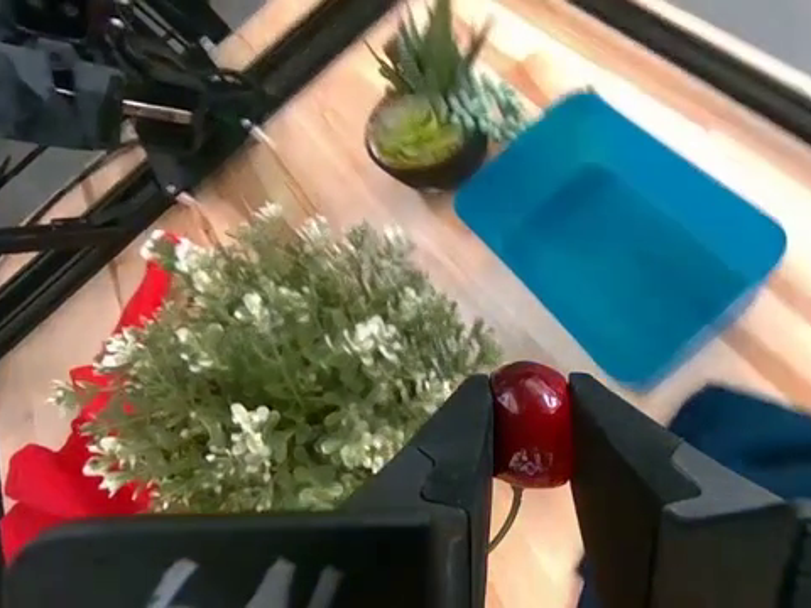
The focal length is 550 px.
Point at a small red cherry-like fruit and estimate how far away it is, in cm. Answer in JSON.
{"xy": [529, 387], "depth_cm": 9.9}
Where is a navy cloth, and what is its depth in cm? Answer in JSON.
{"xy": [796, 455], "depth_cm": 29.4}
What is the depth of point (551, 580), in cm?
33.4
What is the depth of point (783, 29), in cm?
140.9
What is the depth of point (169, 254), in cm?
24.4
